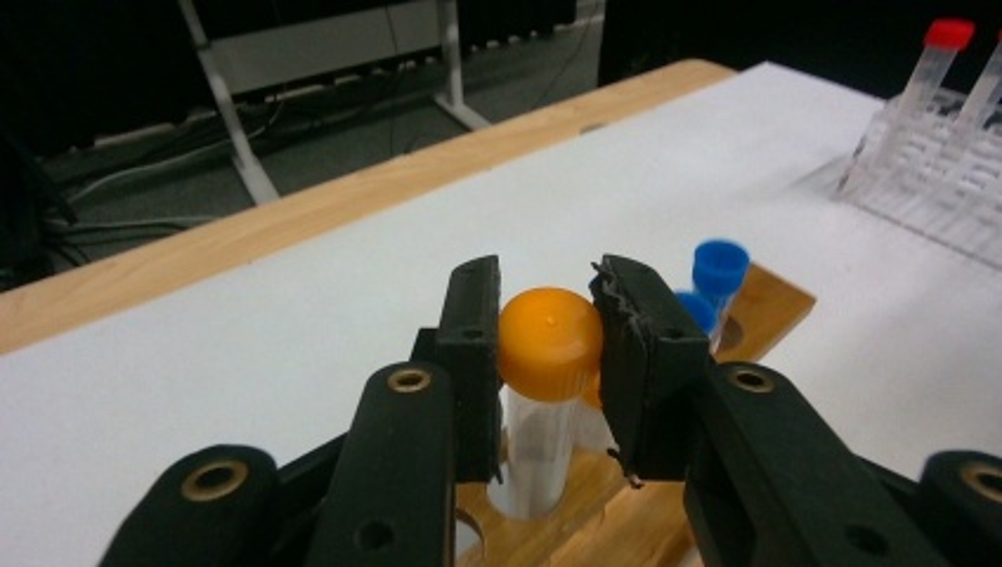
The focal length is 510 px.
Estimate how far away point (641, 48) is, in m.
1.425
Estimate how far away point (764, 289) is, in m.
0.201
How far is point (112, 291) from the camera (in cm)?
35.7
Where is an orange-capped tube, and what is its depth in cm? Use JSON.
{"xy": [547, 324], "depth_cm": 8.8}
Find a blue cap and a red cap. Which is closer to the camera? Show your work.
Blue cap: pixel (721, 263), depth ~ 15.9 cm
Red cap: pixel (951, 31), depth ~ 30.5 cm
Comparison: 15.9 < 30.5
Closer to the camera: blue cap
